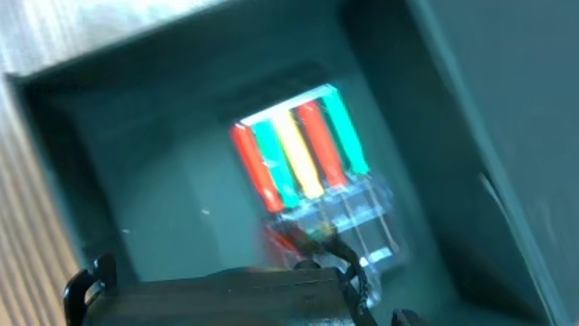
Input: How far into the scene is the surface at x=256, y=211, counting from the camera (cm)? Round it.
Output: 27
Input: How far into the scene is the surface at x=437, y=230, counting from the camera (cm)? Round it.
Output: 28
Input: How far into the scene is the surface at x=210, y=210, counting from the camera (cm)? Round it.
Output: 27
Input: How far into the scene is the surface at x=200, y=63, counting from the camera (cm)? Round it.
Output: 26
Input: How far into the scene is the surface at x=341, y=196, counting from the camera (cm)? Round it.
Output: 27
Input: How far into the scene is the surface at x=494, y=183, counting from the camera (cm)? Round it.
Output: 21
